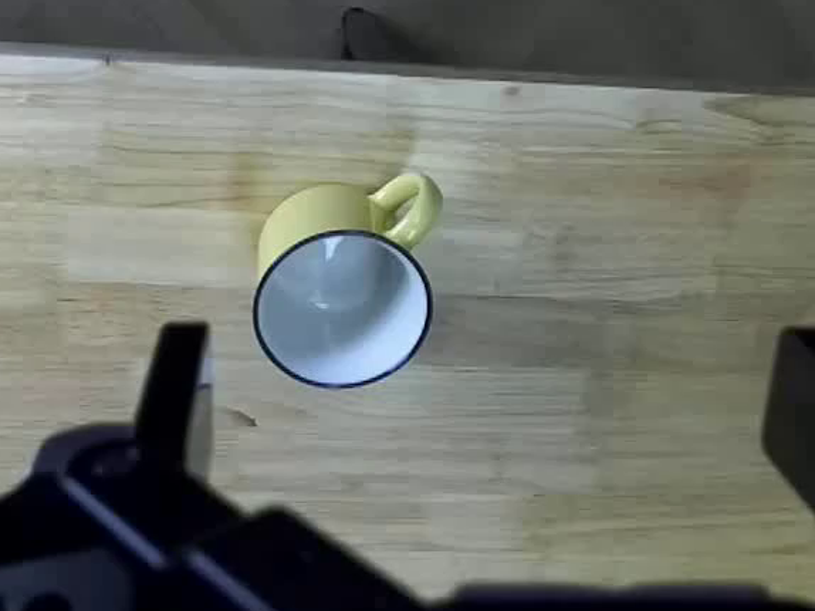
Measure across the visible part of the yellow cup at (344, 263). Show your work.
Physical size ~ 11.7 cm
Opposite edges: (334, 387), (351, 185)
Size in the image = sqrt((351 - 334)**2 + (387 - 185)**2) = 203 px
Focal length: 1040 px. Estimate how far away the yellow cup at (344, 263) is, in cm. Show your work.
Depth = focal length * physical size / size in the image = 1040 * 11.7 / 203 = 59.9 cm
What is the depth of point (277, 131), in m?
0.60
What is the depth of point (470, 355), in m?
0.67
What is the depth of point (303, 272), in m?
0.63
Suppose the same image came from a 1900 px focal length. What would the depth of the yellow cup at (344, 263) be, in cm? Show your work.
Depth = focal length * physical size / size in the image = 1900 * 11.7 / 203 = 109.5 cm
